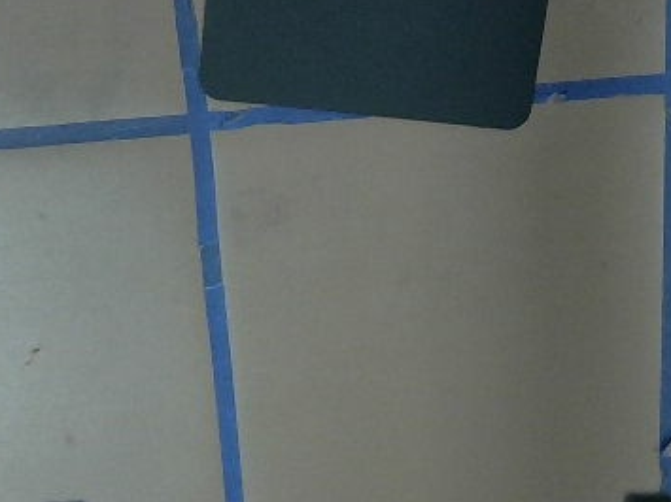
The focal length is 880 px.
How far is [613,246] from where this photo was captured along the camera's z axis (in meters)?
0.47

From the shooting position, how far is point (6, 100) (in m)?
0.41

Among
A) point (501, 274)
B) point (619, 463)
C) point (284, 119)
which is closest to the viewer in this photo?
point (284, 119)

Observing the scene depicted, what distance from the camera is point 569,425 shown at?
49.0 centimetres

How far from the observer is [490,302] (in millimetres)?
467

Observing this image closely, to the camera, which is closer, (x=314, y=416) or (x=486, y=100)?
(x=486, y=100)

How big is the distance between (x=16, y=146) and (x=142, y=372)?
0.13 metres

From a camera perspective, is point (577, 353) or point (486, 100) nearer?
point (486, 100)

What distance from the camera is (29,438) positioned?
460mm

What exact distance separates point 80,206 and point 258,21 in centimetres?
12.7

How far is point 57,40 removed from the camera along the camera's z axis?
0.41 m

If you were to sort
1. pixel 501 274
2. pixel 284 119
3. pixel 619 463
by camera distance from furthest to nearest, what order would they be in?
pixel 619 463, pixel 501 274, pixel 284 119

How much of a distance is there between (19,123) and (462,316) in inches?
9.62

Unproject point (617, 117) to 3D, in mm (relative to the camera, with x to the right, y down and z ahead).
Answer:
(142, -67, 449)

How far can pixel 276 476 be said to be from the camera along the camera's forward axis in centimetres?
48.0

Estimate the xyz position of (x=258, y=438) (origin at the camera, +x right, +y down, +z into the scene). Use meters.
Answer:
(-0.042, 0.100, 0.473)

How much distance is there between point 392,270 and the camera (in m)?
0.46

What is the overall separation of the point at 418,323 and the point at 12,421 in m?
0.22

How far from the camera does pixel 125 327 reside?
0.45 m

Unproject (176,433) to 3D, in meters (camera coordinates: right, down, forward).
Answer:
(-0.084, 0.096, 0.468)

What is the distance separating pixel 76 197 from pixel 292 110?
11.5 centimetres

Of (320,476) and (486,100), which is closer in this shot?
(486,100)

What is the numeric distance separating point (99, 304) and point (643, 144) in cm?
28.9
